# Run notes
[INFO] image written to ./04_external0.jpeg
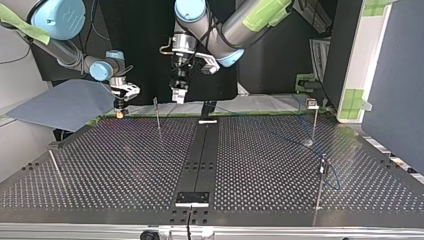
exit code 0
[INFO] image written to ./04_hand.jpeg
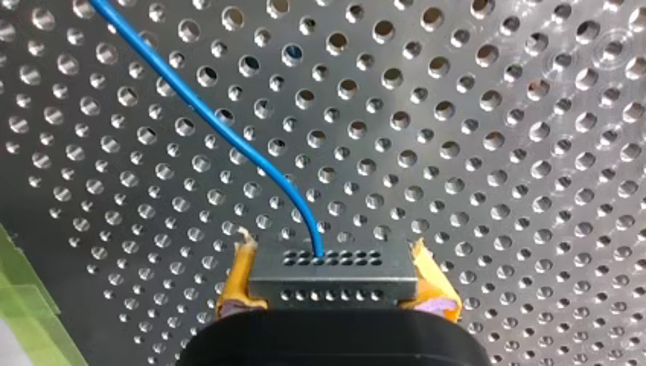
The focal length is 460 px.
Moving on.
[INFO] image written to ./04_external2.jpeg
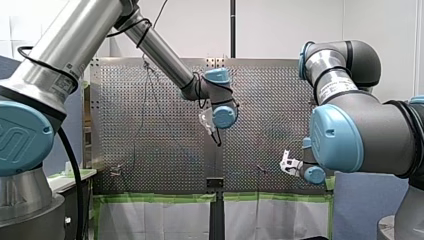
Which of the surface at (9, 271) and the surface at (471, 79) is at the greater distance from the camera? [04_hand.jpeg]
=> the surface at (9, 271)
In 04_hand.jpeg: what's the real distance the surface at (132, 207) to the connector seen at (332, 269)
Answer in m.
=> 0.170m
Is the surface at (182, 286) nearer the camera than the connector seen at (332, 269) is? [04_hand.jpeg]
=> no
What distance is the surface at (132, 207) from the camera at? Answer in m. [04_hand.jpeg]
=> 0.247m
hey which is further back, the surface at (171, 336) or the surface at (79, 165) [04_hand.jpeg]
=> the surface at (171, 336)
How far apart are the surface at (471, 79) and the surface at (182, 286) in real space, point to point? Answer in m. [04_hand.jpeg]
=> 0.197m
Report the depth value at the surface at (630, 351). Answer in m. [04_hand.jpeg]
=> 0.283m
